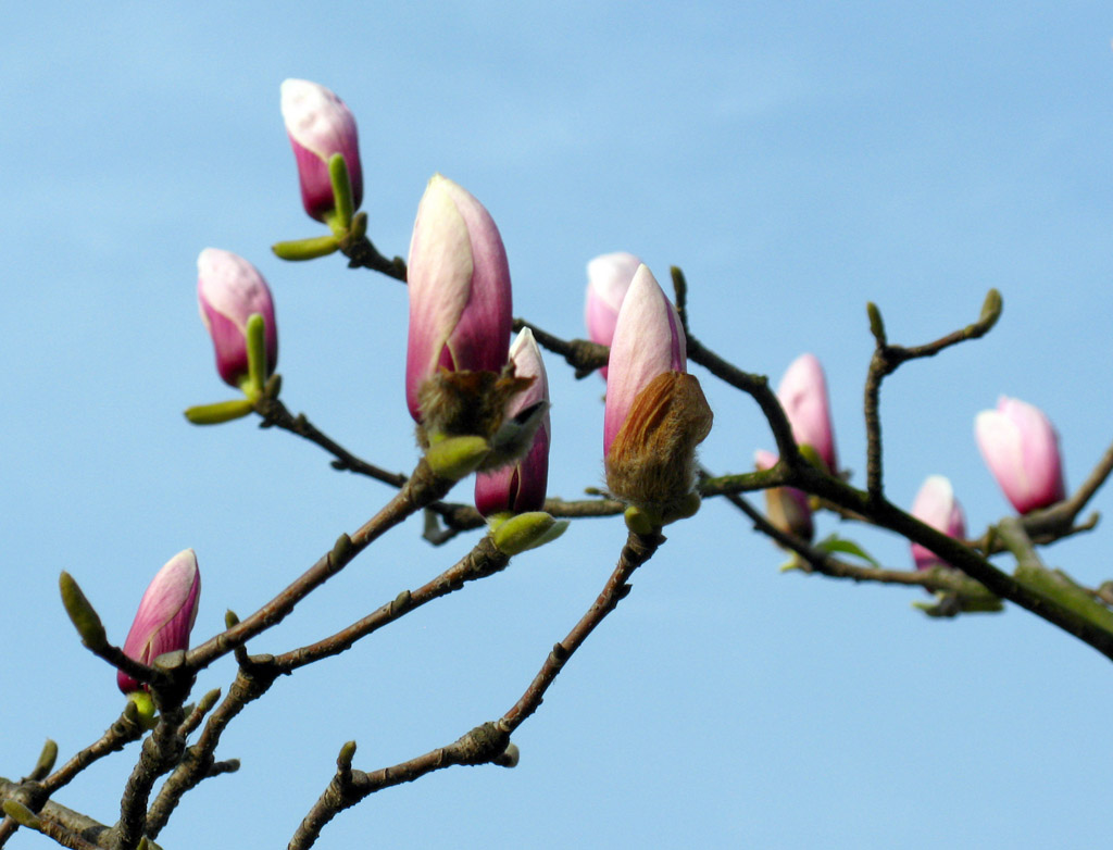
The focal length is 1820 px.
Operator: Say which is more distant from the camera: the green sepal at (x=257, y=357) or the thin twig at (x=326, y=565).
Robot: The green sepal.
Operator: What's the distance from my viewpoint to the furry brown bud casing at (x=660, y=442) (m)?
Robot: 0.474 m.
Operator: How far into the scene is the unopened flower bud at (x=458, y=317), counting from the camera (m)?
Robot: 0.452 m.
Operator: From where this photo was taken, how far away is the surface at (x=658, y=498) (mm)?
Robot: 484 mm.
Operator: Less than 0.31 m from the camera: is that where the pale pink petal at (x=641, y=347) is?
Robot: Nope.
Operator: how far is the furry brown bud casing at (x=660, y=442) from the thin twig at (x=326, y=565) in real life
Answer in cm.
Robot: 9.4 cm.
